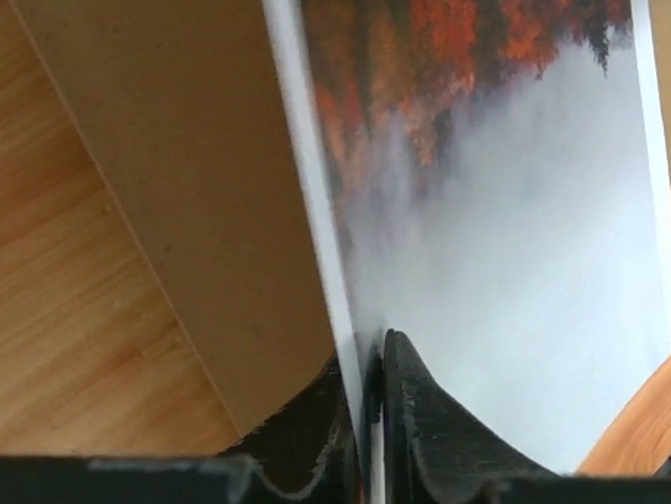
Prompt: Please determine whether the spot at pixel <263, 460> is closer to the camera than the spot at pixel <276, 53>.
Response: Yes

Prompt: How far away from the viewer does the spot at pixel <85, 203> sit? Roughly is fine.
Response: The spot at pixel <85, 203> has a depth from the camera of 20 cm.

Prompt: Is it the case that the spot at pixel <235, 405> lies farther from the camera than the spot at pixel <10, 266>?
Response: Yes

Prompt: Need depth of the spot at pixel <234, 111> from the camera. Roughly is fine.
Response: The camera is separated from the spot at pixel <234, 111> by 19 cm.

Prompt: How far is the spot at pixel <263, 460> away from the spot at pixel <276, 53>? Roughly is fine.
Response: distance from the spot at pixel <263, 460> to the spot at pixel <276, 53> is roughly 13 cm

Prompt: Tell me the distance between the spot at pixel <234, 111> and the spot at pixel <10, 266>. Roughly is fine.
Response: From the spot at pixel <234, 111> to the spot at pixel <10, 266> it is 8 cm.

